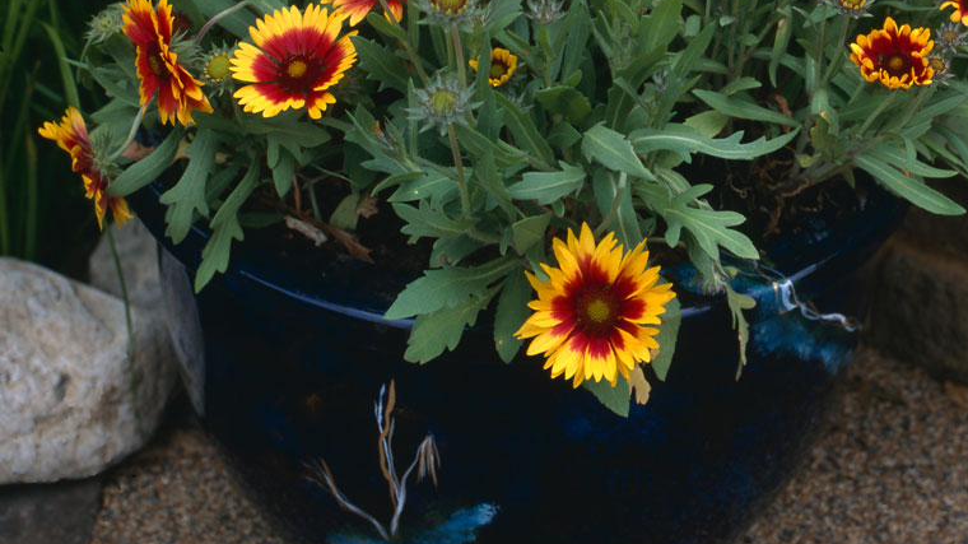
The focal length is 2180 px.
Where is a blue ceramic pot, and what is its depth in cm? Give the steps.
Position in the image: (510, 440)
Edges: (217, 440), (815, 427)
Apparent size = √((815 - 217)² + (440 - 427)²) = 598 px
Actual size ≈ 31.5 cm
Depth = focal length · actual size / apparent size = 2180 · 31.5 / 598 = 114.8 cm
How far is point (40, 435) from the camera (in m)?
1.329
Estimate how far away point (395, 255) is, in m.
1.124
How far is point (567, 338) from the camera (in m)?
0.991
